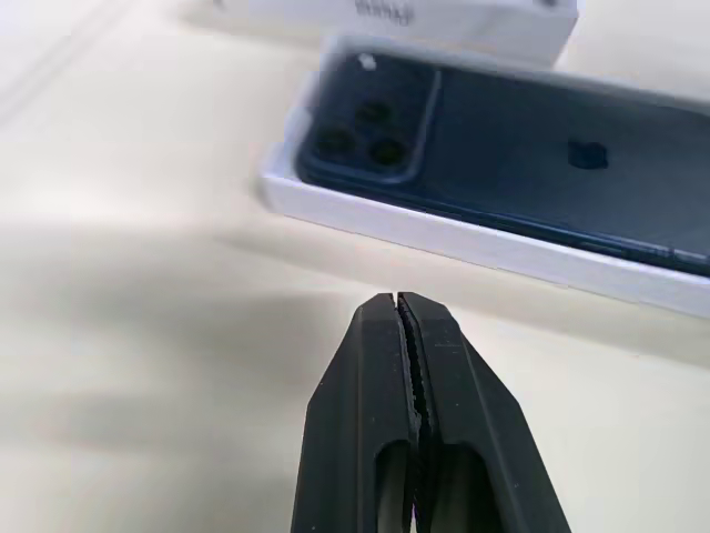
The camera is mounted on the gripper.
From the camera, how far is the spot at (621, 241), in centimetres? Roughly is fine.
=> 13 cm
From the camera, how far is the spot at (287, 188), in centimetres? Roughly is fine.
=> 15 cm
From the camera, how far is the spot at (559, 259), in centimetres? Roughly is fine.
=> 13 cm
